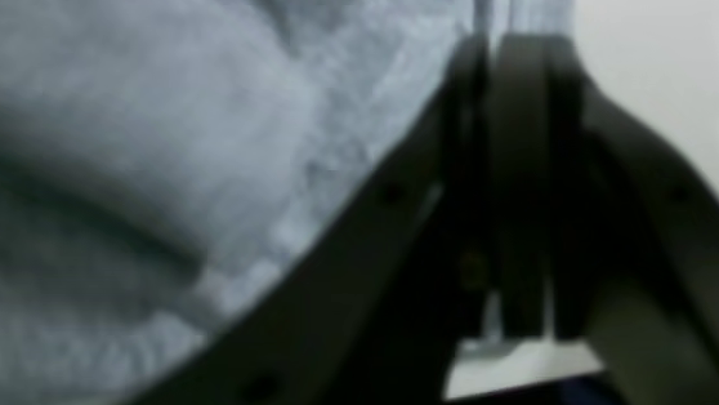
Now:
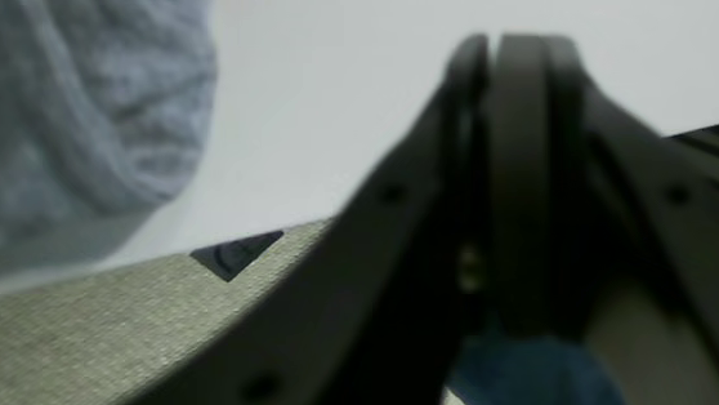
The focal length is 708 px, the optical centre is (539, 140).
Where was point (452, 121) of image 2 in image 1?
on the gripper
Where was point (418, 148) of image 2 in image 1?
on the gripper
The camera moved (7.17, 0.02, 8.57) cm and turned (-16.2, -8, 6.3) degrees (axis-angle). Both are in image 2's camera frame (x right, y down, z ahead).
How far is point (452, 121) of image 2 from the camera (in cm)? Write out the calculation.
Same point in image 1: it moves with the camera, so can't triangulate
Estimated depth ≈ 9.6 cm
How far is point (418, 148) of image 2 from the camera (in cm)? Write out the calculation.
Same point in image 1: it moves with the camera, so can't triangulate
Estimated depth ≈ 9.1 cm
